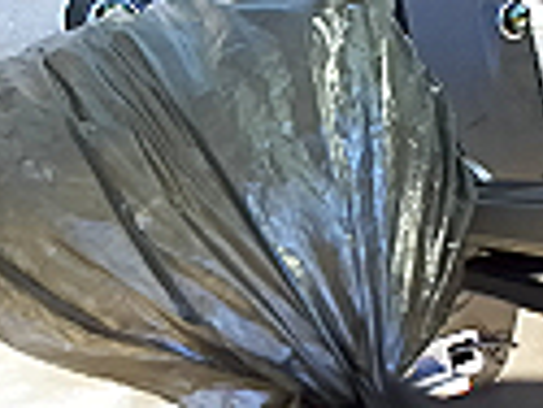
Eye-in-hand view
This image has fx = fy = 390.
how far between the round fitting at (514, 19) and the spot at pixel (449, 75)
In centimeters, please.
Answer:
Around 11.6 cm, point to point.
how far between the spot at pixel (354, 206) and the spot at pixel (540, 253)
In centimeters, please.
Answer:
Around 14.9 cm, point to point.
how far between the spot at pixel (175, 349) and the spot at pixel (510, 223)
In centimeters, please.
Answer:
Around 17.6 cm, point to point.
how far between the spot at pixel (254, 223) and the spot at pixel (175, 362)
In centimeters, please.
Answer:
Around 5.7 cm, point to point.
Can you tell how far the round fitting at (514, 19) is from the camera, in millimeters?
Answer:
The depth is 540 mm.
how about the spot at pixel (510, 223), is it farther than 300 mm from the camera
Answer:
Nope
